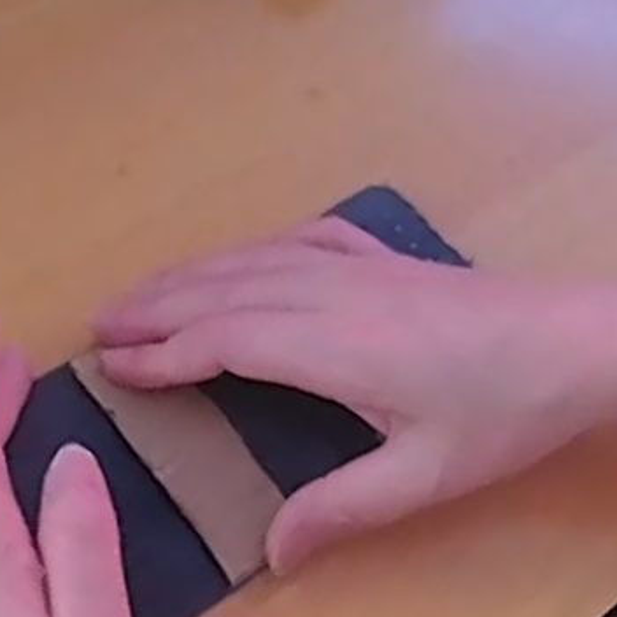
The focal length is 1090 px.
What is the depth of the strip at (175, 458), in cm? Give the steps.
Edge pixels: (92, 353), (257, 574)
True size ≈ 8.3 cm
Size in pixels = √((257 − 92)² + (574 − 353)²) = 276 px
Depth = focal length × true size ÷ size in pixels = 1090 × 8.3 ÷ 276 = 32.8 cm
